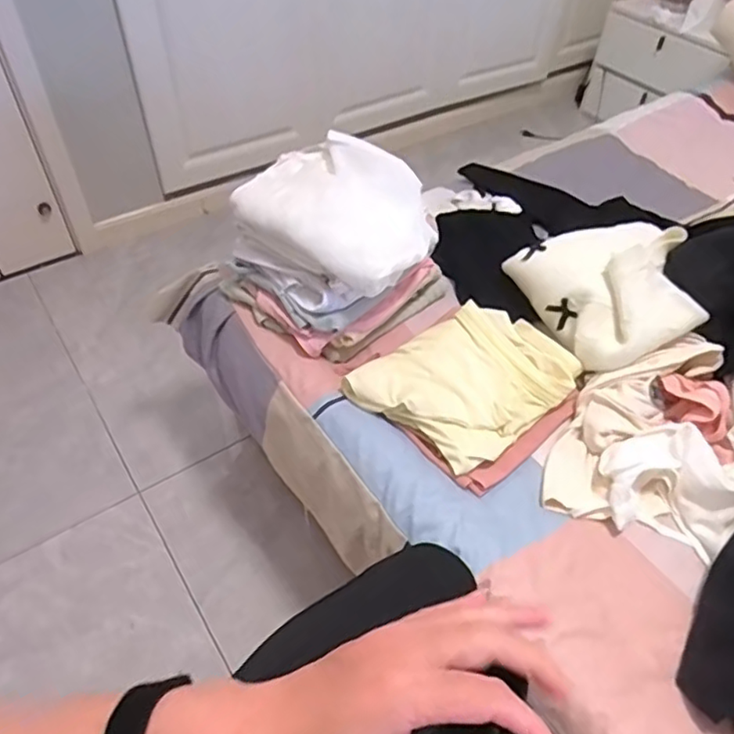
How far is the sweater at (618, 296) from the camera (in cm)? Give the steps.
Opposite edges: (510, 278), (686, 231)
Real span ≈ 27.0 cm
Span in the image = √((686 − 510)² + (278 − 231)²) = 182 px
Focal length ≈ 620 px
Distance from the camera = focal length × real span ÷ span in the image = 620 × 27.0 ÷ 182 = 92.0 cm
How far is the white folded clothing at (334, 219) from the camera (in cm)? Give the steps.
Opposite edges: (269, 283), (407, 165)
Real span ≈ 26.2 cm
Span in the image = √((407 − 269)² + (283 − 165)²) = 182 px
Distance from the camera = focal length × real span ÷ span in the image = 620 × 26.2 ÷ 182 = 89.3 cm
